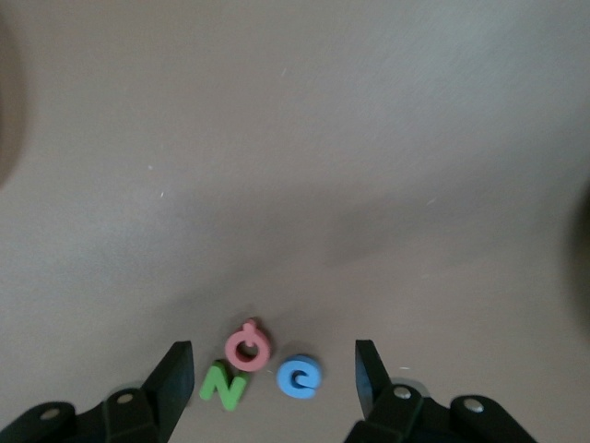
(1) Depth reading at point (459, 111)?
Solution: 226 mm
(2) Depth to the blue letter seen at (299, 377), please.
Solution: 265 mm
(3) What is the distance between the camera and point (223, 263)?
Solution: 258 mm
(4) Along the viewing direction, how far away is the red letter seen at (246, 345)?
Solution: 270 mm
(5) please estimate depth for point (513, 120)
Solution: 224 mm
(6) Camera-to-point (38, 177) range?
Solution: 259 mm
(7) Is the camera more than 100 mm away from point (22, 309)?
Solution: Yes
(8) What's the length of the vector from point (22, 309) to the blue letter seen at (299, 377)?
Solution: 225 mm
